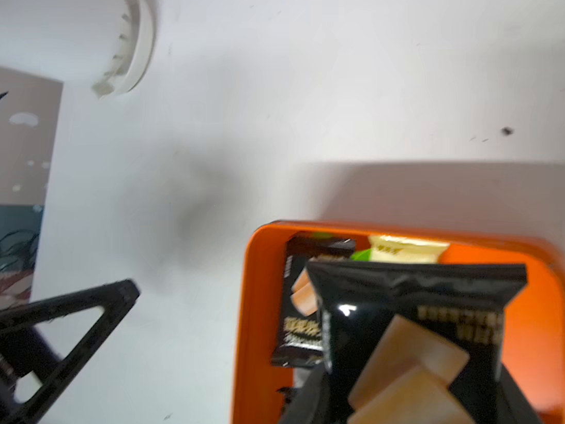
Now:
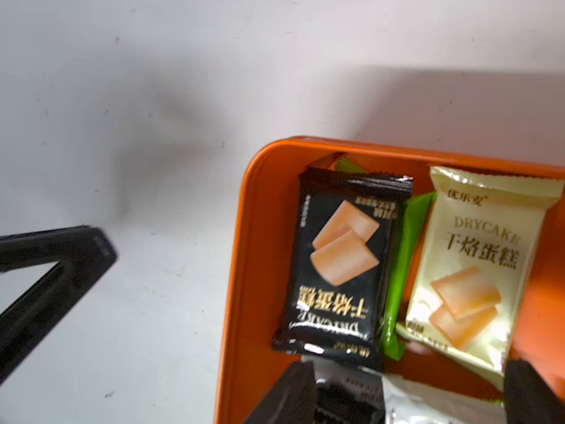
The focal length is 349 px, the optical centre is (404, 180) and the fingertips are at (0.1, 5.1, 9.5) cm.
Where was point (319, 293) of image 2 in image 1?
[298, 321]
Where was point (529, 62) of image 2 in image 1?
[428, 155]
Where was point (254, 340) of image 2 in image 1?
[257, 361]
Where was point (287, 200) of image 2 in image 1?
[277, 260]
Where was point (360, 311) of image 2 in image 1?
[322, 331]
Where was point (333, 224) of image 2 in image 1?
[305, 274]
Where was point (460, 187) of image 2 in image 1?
[385, 243]
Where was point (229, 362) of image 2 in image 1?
[239, 381]
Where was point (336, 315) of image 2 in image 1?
[308, 336]
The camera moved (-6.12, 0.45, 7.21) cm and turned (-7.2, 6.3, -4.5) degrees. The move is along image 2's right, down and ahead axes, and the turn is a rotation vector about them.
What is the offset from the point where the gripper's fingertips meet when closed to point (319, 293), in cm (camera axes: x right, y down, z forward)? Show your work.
In image 1: (298, 321)
Lens distortion: small
Corrected for the turn = (298, 321) rotated by (7.2, -6.3, 4.5) degrees = (251, 267)
Disparity in x = 251 - 319 = -68 px
Pixels from centre = 251 - 404 = -153 px
Depth = (focal length · move right - pixels from centre · move ahead) / disparity = (349 · (-6.12) - (-153) · 7.21) / (-68) = (-2135.88 - (-1103.13)) / (-68) = -1032.75 / (-68) = 15.2 cm
Right of the camera ≈ -3.7 cm
Down from the camera ≈ 4.7 cm
Offset = (right, down, depth) - fingertips = (-3.7, 4.7, 15.2) - (0.1, 5.1, 9.5) = (-3.8, -0.4, 5.7) cm
Is that point where the fingertips would close? no
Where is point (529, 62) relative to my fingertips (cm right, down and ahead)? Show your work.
In image 1: (428, 155)
Lens distortion: small
Corrected for the turn = (428, 155) rotated by (7.2, -6.3, 4.5) degrees = (393, 111)
Disparity in x = 393 - 529 = -136 px
Pixels from centre = 393 - 404 = -11 px
Depth = (focal length · move right - pixels from centre · move ahead) / disparity = (349 · (-6.12) - (-11) · 7.21) / (-136) = (-2135.88 - (-79.31)) / (-136) = -2056.57 / (-136) = 15.1 cm
Right of the camera ≈ 5.4 cm
Down from the camera ≈ -4.7 cm
Offset = (right, down, depth) - fingertips = (5.4, -4.7, 15.1) - (0.1, 5.1, 9.5) = (5.3, -9.8, 5.6) cm
Is that point where the fingertips would close? no
